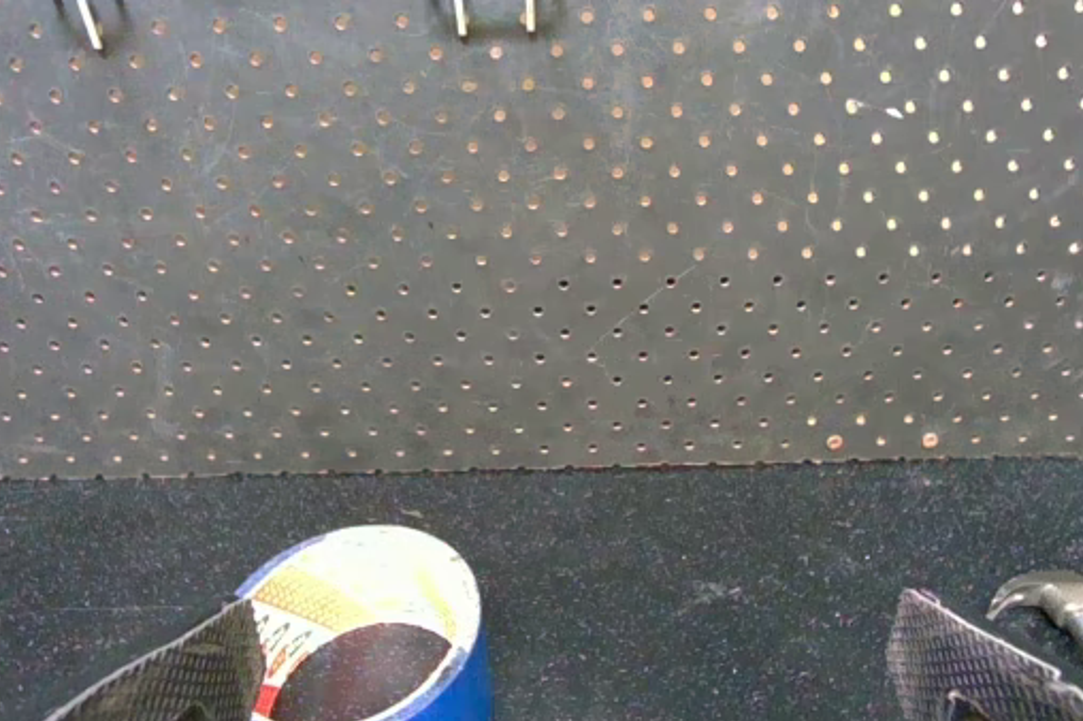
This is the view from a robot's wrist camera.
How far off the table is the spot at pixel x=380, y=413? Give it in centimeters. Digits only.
3.6
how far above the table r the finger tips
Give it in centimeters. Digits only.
15.6
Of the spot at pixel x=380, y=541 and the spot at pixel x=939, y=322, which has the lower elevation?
spot at pixel x=380, y=541
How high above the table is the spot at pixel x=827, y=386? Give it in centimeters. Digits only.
4.7
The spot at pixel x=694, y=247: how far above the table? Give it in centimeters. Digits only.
12.1
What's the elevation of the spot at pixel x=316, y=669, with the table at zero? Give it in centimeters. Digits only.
0.0
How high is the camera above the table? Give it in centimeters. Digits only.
23.3
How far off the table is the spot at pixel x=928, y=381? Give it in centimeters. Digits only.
4.8
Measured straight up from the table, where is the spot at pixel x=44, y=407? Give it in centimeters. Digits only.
4.3
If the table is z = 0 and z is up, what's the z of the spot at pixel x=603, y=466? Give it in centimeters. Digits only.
0.0
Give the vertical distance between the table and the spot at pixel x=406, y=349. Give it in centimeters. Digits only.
7.2
